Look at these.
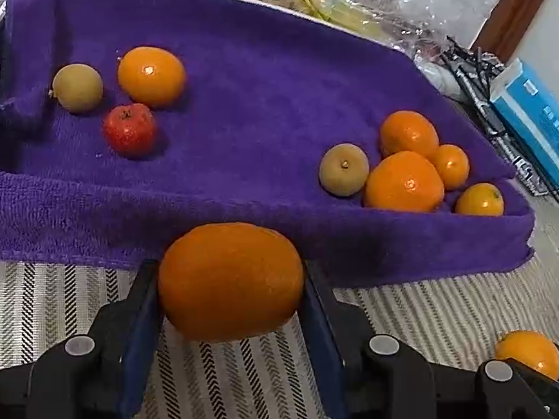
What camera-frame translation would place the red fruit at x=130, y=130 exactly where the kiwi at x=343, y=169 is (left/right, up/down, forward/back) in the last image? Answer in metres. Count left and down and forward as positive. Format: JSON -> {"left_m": -0.102, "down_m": 0.017, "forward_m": 0.029}
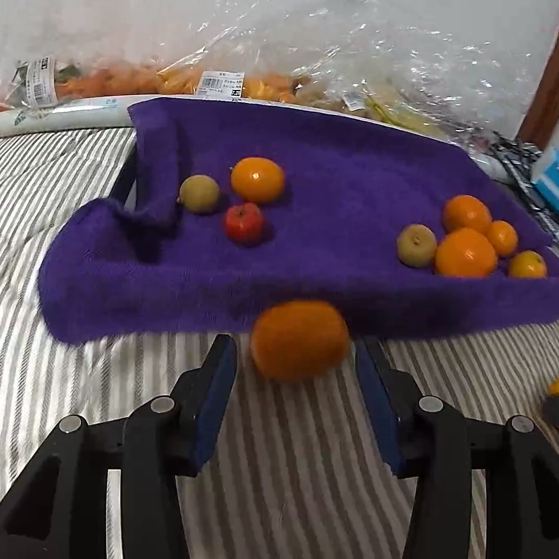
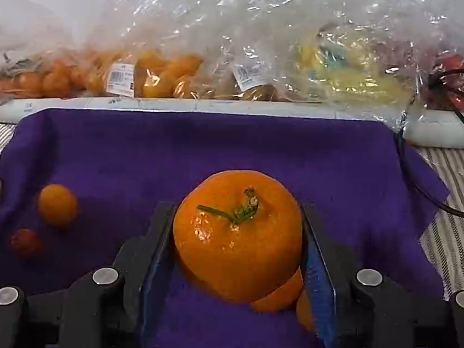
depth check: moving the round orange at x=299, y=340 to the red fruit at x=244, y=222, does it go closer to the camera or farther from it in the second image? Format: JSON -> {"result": "farther"}
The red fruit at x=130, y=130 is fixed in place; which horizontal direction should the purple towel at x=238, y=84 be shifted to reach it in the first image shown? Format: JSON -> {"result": "left"}
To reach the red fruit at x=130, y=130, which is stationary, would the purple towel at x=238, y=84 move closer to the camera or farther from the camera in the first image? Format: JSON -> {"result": "closer"}
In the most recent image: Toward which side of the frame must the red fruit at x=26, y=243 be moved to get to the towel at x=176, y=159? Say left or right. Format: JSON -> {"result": "right"}
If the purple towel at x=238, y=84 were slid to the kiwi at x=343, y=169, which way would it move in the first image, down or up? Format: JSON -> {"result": "down"}
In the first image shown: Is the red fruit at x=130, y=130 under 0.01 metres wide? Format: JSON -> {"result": false}
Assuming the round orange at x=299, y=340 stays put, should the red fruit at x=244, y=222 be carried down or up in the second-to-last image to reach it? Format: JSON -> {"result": "down"}
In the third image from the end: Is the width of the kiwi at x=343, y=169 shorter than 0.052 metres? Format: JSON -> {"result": true}
